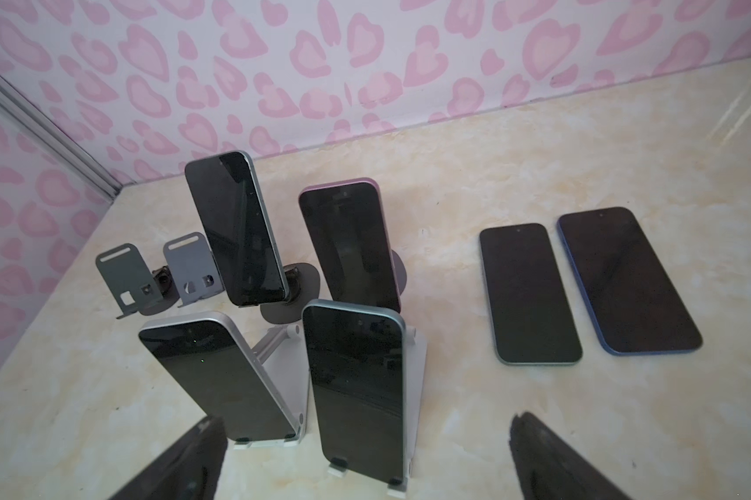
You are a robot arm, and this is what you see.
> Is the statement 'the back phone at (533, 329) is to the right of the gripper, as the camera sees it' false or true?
true
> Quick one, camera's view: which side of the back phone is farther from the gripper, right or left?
right
